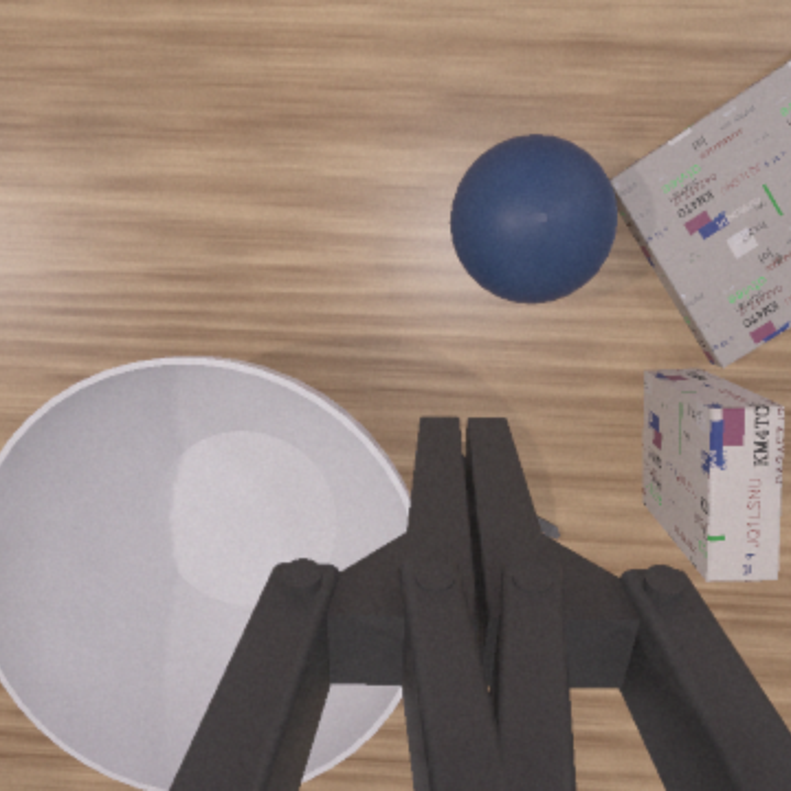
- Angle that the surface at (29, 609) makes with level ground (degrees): 72 deg
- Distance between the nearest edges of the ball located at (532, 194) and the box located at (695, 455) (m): 0.053 metres
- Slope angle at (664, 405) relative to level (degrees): 90 deg
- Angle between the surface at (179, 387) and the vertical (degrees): 31 deg
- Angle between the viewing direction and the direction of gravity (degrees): 11 deg
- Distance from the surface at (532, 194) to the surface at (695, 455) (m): 0.112 metres
